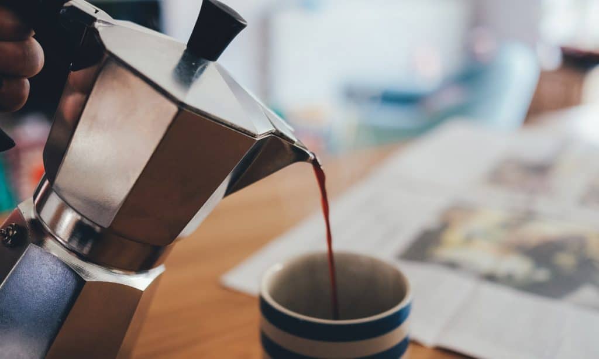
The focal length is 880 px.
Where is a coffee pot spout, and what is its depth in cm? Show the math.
Location: (268, 161)
Edges: (225, 194), (303, 144)
Size in pixels = √((303 − 225)² + (194 − 144)²) = 93 px
Physical size ≈ 4.5 cm
Depth = focal length × physical size ÷ size in pixels = 880 × 4.5 ÷ 93 = 42.6 cm
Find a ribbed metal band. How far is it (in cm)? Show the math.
Location: (92, 235)
Edges: (33, 203), (153, 267)
Size in pixels = √((153 − 33)² + (267 − 203)²) = 136 px
Physical size ≈ 6.5 cm
Depth = focal length × physical size ÷ size in pixels = 880 × 6.5 ÷ 136 = 42.1 cm
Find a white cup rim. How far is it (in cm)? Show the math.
Location: (331, 321)
Edges: (260, 286), (410, 297)
Size in pixels = √((410 − 260)² + (297 − 286)²) = 150 px
Physical size ≈ 7.8 cm
Depth = focal length × physical size ÷ size in pixels = 880 × 7.8 ÷ 150 = 45.8 cm
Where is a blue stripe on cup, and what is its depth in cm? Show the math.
Location: (333, 328)
Edges: (262, 314), (405, 321)
Size in pixels = √((405 − 262)² + (321 − 314)²) = 143 px
Physical size ≈ 7.0 cm
Depth = focal length × physical size ÷ size in pixels = 880 × 7.0 ÷ 143 = 43.1 cm
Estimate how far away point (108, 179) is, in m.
0.402
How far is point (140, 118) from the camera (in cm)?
39.1
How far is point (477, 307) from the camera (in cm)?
56.2
